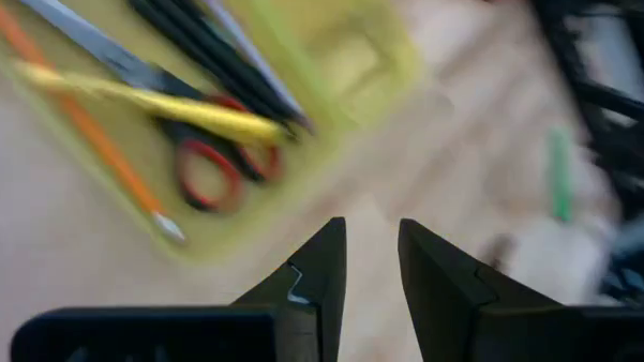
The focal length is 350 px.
**you're the gripper. is the yellow marker at <156, 100> less than 30 cm from your fingertips?**
Yes.

**Robot, how far forward along the gripper's pointing direction is the orange pencil at <98, 137> from your fingertips? Give it in cm. Reply in plain English.**
About 8.8 cm, forward only.

**L/R offset to the orange pencil at <98, 137> from the tips? Give it in cm. Reply in plain English.**
14.5 cm left, more or less.

